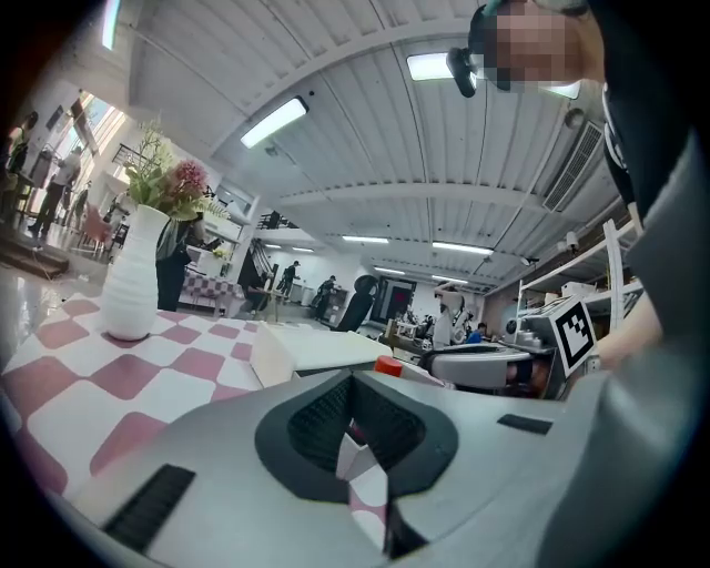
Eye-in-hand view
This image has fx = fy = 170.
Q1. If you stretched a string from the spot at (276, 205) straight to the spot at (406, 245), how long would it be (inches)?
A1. About 139.8 inches apart.

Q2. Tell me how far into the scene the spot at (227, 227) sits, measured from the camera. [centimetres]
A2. Depth: 542.3 centimetres.

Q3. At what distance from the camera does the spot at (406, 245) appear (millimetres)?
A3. Around 4459 millimetres.

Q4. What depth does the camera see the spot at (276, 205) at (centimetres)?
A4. 371.9 centimetres or so.

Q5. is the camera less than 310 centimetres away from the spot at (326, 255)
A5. no

